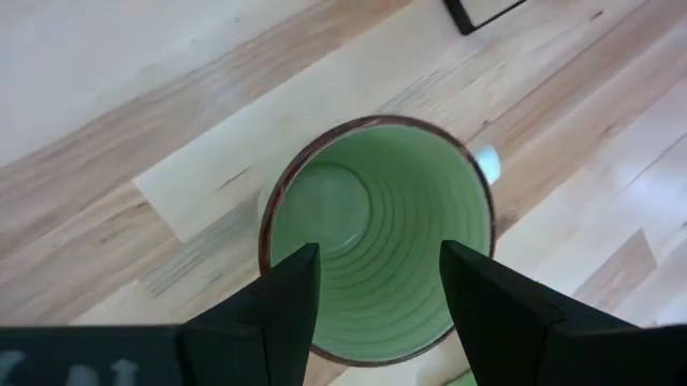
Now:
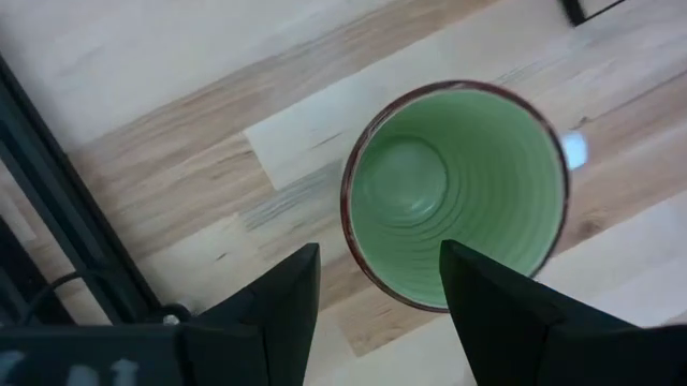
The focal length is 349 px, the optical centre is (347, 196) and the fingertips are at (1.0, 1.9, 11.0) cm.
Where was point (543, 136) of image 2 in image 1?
[463, 162]
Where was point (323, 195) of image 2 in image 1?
[239, 240]
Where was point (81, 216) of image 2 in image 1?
out of view
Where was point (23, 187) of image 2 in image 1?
out of view
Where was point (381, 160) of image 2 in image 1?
[298, 192]
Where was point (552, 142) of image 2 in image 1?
[471, 166]
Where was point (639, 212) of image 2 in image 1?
[545, 198]
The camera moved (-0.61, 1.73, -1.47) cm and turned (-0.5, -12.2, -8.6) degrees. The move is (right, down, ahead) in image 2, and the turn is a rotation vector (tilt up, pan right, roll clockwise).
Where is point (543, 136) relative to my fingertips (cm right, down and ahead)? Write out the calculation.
In image 1: (463, 162)
Lens distortion: small
Without the rotation = (463, 162) rotated by (0.5, 12.2, 8.6) degrees = (558, 181)
Parallax in y = 181 - 136 = 45 px
Pixels from centre = 181 - 196 = -15 px
Depth = (focal length · move down - pixels from centre · move ahead) / parallax = (349 · 1.73 - (-15) · (-1.47)) / 45 = (603.77 - 22.05) / 45 = 581.72 / 45 = 12.9 cm
Right of the camera = (x - centre x) · depth / focal length = (543 - 347) · 12.9 / 349 = 7.2 cm
Down from the camera = (y - centre y) · depth / focal length = (136 - 196) · 12.9 / 349 = -2.2 cm
From the fingertips = (right, down, depth) - fingertips = (7.2, -2.2, 12.9) - (1.0, 1.9, 11.0) = (6.2, -4.1, 1.9) cm
Is that point where the fingertips would close? no
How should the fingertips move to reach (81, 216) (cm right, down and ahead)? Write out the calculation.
In image 1: out of view, so can't triangulate
Estimated depth ≈ 20.2 cm
Right of the camera ≈ -15.6 cm
Down from the camera ≈ 1.2 cm
From the fingertips = (right, down, depth) - fingertips = (-15.6, 1.2, 20.2) - (1.0, 1.9, 11.0) = (-16.6, -0.7, 9.2) cm
Is that point where the fingertips would close? no
